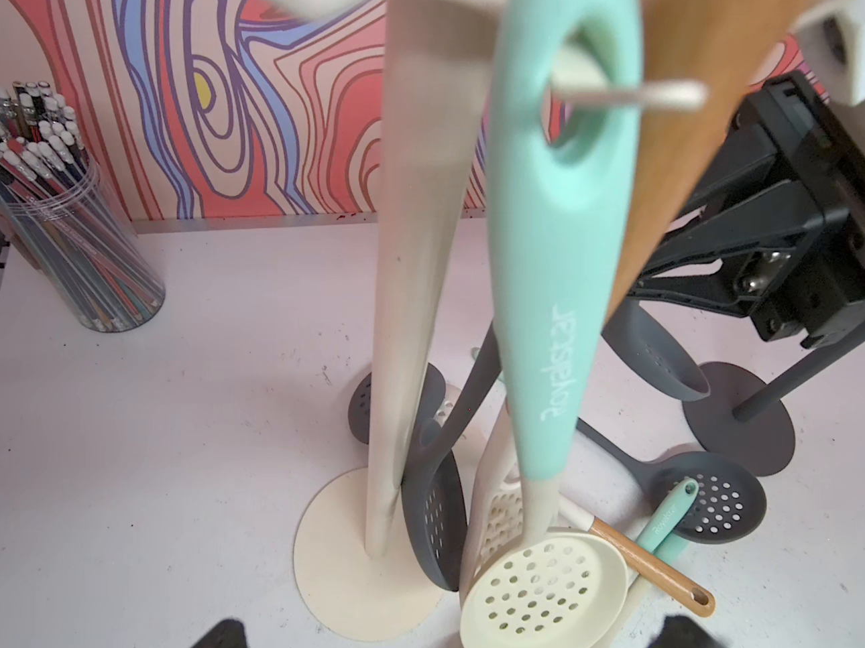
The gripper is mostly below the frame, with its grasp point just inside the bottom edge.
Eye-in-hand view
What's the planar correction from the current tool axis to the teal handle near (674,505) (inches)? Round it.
right: 8 inches, down: 8 inches
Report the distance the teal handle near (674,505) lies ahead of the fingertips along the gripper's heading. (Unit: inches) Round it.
around 11 inches
